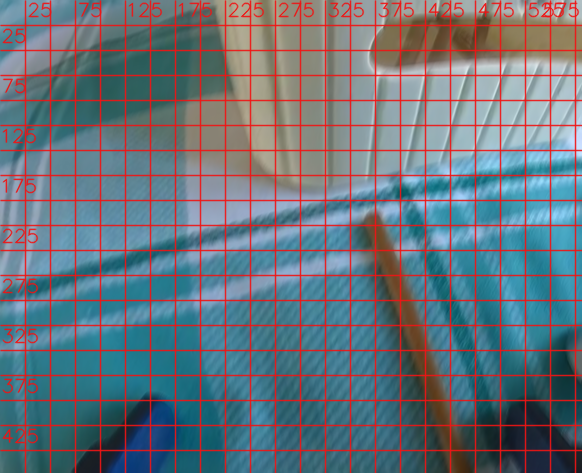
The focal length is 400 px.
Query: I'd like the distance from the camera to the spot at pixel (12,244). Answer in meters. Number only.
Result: 0.148
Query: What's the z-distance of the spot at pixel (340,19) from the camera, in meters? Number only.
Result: 0.087
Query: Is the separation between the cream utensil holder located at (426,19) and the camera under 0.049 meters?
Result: No.
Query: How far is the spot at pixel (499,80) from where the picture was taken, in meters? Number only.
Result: 0.112
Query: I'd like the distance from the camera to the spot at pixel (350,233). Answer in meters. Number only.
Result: 0.133
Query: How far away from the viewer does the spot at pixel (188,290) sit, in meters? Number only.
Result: 0.128
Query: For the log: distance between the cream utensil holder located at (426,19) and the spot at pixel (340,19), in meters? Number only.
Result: 0.023
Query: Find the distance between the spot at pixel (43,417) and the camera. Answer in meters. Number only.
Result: 0.108
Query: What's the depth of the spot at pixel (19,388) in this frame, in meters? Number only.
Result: 0.114
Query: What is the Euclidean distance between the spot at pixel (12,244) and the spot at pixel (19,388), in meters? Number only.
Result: 0.065
